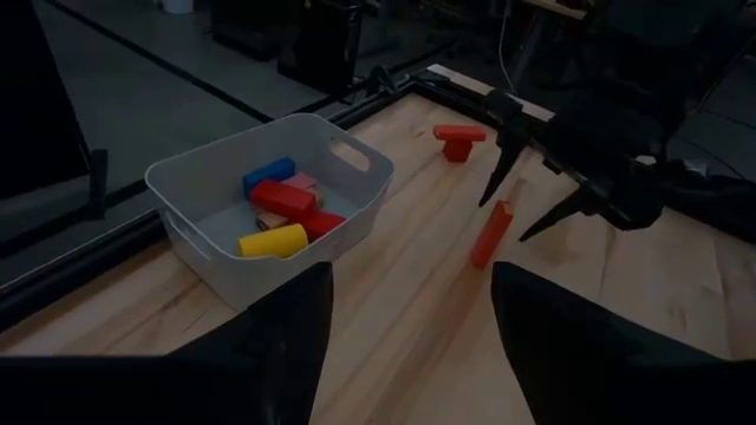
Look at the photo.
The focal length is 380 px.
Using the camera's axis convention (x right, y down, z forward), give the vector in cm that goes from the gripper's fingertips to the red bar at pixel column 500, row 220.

(10.7, -1.5, 26.6)

